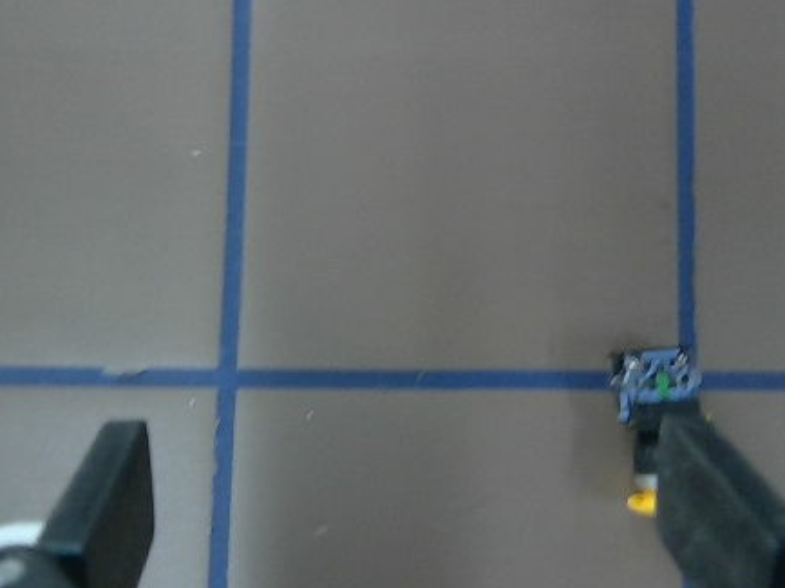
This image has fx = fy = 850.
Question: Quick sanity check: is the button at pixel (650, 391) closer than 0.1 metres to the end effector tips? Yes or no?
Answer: no

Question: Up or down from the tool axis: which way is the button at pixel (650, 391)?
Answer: down

